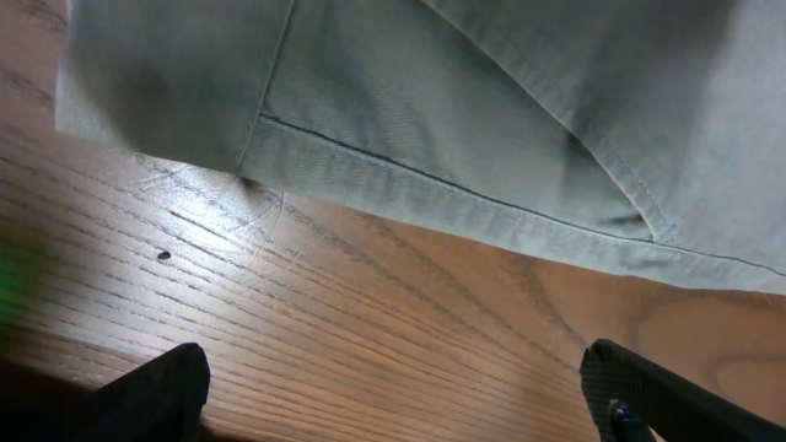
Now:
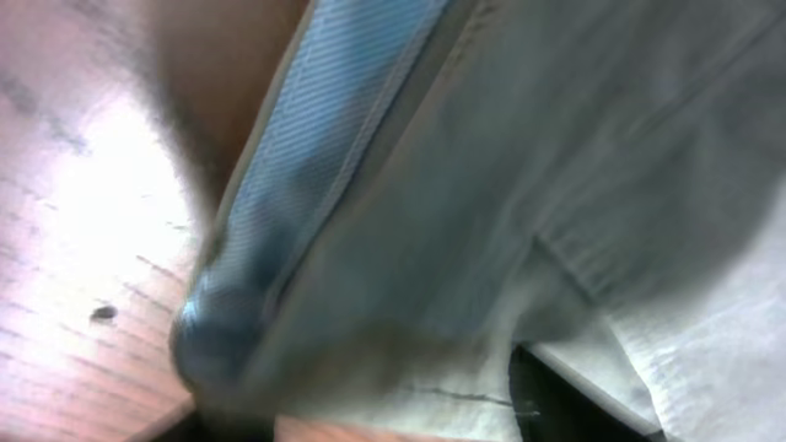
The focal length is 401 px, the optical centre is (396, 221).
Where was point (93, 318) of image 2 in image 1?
[158, 260]
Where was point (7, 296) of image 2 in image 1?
[109, 252]
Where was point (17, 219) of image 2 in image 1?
[103, 200]
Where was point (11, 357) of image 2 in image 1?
[121, 295]
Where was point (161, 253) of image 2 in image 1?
[185, 207]
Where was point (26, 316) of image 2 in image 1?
[122, 264]
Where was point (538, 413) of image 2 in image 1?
on the gripper
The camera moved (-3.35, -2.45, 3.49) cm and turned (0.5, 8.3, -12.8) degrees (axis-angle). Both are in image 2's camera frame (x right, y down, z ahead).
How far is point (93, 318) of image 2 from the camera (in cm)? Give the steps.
Match in image 1: (158, 260)
Lens distortion: small
Corrected for the turn = (158, 260) rotated by (-0.5, -8.3, 12.8) degrees = (68, 201)
Shift in y = 201 - 318 = -117 px
Pixels from centre = 201 - 221 = -20 px
Depth = (focal length × move down - pixels from centre × move ahead) / shift = (401 × (-2.45) - (-20) × 3.49) / (-117) = (-982.45 - (-69.8)) / (-117) = -912.65 / (-117) = 7.8 cm
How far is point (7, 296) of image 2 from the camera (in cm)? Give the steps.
Match in image 1: (109, 252)
Lens distortion: small
Corrected for the turn = (109, 252) rotated by (-0.5, -8.3, 12.8) degrees = (10, 180)
Shift in y = 180 - 296 = -116 px
Pixels from centre = 180 - 221 = -41 px
Depth = (focal length × move down - pixels from centre × move ahead) / shift = (401 × (-2.45) - (-41) × 3.49) / (-116) = (-982.45 - (-143.09)) / (-116) = -839.36 / (-116) = 7.2 cm
